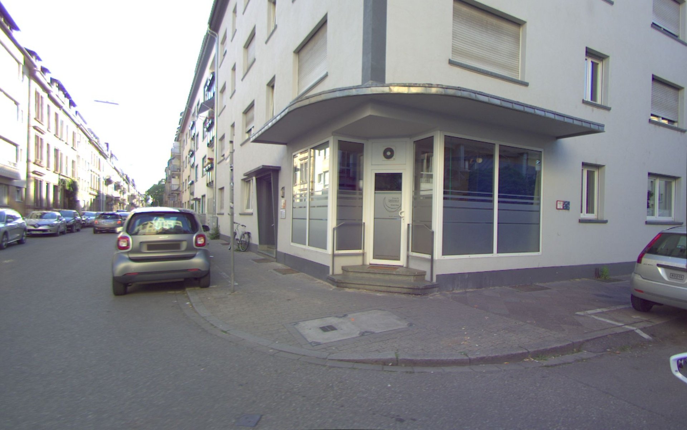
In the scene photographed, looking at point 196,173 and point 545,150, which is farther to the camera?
point 196,173

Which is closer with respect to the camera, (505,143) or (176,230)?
(176,230)

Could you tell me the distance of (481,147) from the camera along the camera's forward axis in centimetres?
921

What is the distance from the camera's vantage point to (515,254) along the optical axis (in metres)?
7.90

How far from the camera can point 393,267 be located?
736 centimetres

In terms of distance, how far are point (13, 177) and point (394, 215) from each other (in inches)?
1189

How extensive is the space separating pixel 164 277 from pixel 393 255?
4.55m

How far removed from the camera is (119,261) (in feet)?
20.2

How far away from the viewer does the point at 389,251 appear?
7.70 m

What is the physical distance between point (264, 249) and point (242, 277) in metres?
4.08

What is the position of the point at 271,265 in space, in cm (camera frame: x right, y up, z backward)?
(-204, -125, -956)

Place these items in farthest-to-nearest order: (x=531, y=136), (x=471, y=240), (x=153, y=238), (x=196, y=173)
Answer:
(x=196, y=173) > (x=531, y=136) > (x=471, y=240) > (x=153, y=238)

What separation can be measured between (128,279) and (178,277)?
0.78 metres

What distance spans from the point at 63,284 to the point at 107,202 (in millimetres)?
82657

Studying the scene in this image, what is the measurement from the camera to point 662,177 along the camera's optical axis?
37.9 feet

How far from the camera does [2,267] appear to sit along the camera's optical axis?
8.52m

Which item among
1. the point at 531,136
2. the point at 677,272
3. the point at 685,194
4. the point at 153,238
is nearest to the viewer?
the point at 677,272

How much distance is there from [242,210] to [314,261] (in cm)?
839

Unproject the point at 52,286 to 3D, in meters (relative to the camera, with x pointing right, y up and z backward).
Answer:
(-5.58, -1.26, -6.69)

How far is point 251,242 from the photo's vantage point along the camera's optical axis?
43.3 ft

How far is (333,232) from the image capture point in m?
7.51

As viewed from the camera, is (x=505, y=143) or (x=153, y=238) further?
(x=505, y=143)

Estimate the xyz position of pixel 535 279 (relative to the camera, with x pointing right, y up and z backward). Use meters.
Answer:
(4.43, -1.40, -8.24)
